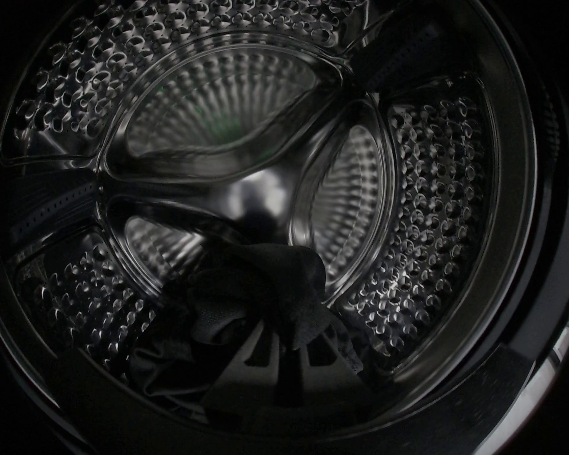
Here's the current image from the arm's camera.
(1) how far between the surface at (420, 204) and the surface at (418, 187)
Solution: around 2.6 cm
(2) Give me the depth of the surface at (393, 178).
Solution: around 21.8 cm
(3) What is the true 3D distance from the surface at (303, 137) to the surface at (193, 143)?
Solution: around 13.5 cm
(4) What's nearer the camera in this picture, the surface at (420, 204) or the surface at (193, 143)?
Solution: the surface at (193, 143)
